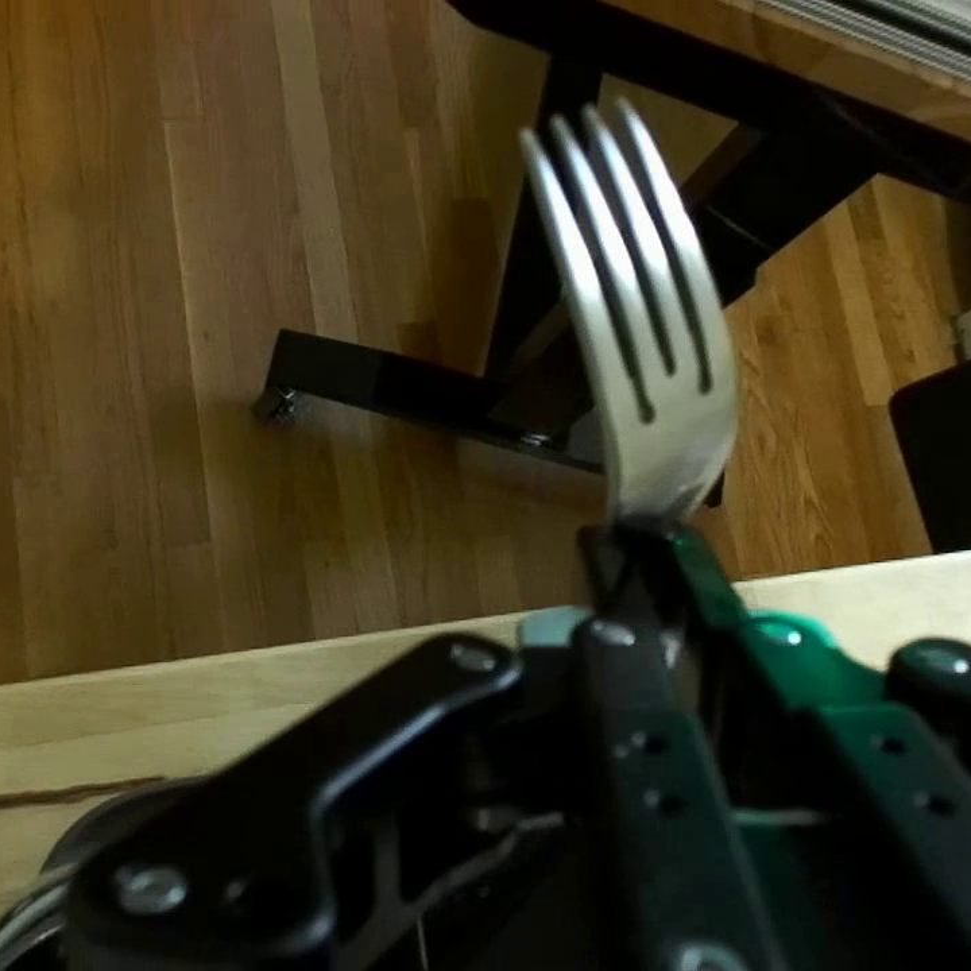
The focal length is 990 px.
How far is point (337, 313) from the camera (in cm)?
136.3
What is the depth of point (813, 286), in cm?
156.6
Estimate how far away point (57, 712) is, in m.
0.35
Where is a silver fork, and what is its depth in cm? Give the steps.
Location: (645, 305)
Opposite edges: (574, 327), (714, 293)
Span in pixels = √((714 - 574)² + (327 - 293)²) = 144 px
Real span ≈ 2.2 cm
Depth = focal length · real span / span in pixels = 990 · 2.2 / 144 = 15.1 cm
